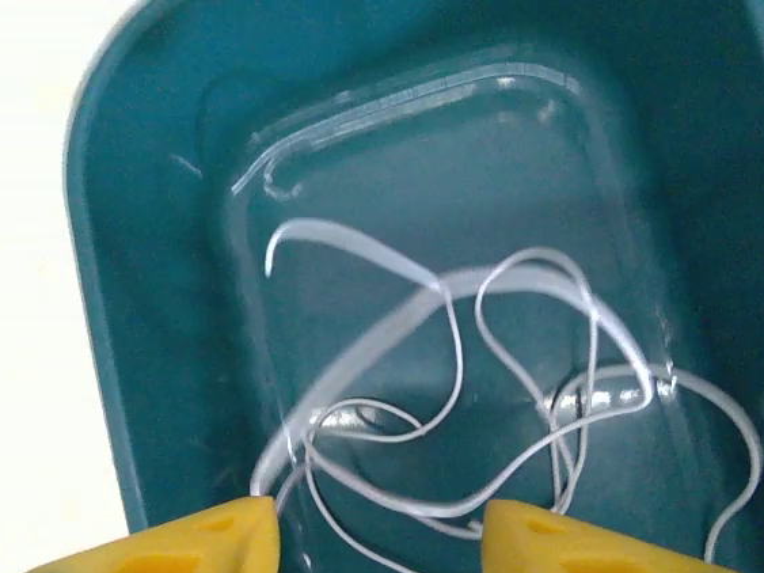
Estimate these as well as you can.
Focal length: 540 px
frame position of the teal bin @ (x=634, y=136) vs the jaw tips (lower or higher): Higher
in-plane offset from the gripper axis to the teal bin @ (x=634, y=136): Right by 77 mm and up by 54 mm
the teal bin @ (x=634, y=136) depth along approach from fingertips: 103 mm
